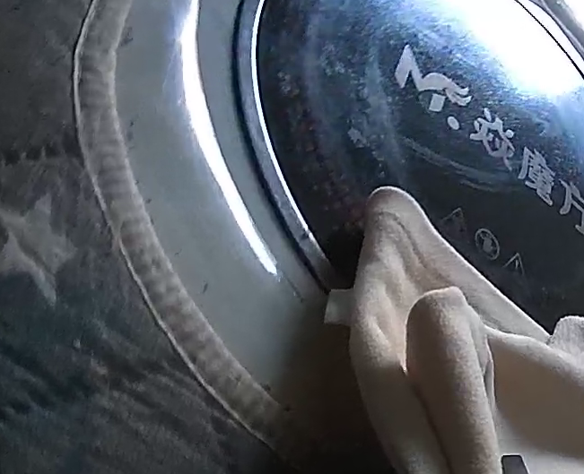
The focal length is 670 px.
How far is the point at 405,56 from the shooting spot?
10.03 inches

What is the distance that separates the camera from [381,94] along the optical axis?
9.36 inches

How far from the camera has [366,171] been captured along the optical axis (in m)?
0.218

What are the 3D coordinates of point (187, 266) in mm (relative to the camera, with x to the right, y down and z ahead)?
(-27, 7, 167)

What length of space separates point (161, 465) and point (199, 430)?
0.013m

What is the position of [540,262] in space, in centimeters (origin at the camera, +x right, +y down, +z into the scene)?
(9.6, 0.9, 24.8)

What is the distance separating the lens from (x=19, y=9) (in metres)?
0.168

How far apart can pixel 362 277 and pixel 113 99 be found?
0.083 m

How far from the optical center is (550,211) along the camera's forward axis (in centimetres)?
26.5

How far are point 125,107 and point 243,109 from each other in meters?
0.039

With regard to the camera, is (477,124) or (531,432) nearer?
(531,432)

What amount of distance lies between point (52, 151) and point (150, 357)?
5.6 centimetres

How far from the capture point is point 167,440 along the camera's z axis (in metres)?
0.144

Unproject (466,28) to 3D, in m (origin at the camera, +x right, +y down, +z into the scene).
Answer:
(0.076, -0.097, 0.290)

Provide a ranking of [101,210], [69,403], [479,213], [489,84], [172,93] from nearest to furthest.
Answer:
[69,403]
[101,210]
[172,93]
[479,213]
[489,84]

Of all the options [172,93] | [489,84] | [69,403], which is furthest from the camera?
[489,84]

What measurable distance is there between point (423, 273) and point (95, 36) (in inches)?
4.60

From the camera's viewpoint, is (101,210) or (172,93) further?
(172,93)

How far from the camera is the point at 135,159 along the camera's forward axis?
0.563 feet

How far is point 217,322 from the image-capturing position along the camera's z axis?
0.165m

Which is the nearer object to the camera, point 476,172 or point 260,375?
point 260,375

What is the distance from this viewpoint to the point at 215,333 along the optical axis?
6.42 inches

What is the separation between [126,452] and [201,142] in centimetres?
8.8
